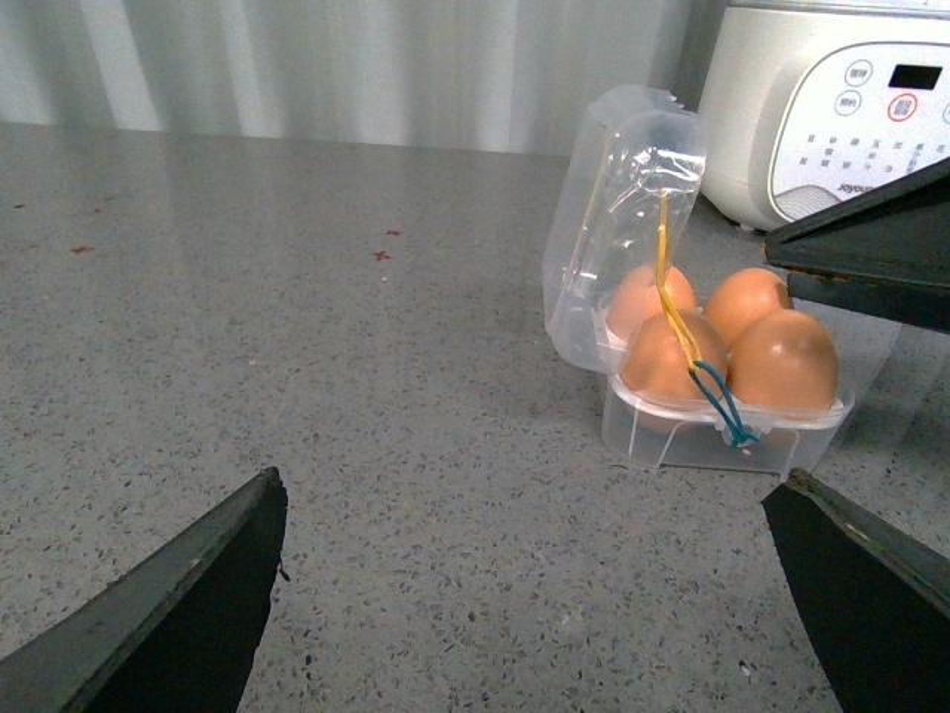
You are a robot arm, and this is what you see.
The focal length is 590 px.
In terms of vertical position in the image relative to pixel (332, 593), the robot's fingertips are further up.
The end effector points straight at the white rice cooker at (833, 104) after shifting 25 cm right and 2 cm up.
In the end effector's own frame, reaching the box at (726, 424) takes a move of 9 cm right, 6 cm down and 11 cm forward.
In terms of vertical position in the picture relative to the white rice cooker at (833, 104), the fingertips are further down.
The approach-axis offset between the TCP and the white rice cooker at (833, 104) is 37 cm.
